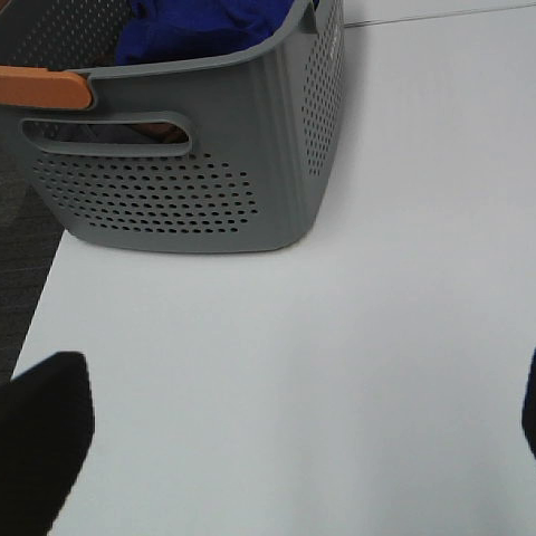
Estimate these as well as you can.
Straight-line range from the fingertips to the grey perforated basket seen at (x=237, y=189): 29.9 cm.
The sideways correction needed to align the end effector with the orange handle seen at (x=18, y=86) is 17.3 cm left.
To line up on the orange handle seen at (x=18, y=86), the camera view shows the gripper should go up.
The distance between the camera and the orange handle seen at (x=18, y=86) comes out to 33.9 cm.
